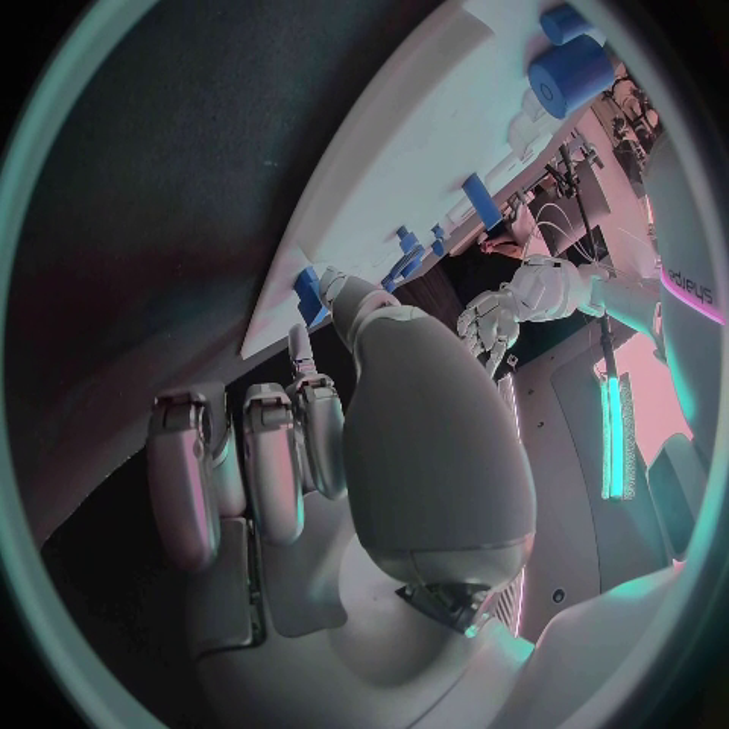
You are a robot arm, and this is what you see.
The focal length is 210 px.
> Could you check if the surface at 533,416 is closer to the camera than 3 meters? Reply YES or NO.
YES
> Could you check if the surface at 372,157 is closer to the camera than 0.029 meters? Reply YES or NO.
NO
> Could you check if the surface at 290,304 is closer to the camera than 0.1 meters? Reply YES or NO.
NO
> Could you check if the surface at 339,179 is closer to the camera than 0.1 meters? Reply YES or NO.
YES
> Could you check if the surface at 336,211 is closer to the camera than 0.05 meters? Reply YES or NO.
NO
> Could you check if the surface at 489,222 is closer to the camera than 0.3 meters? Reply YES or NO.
YES
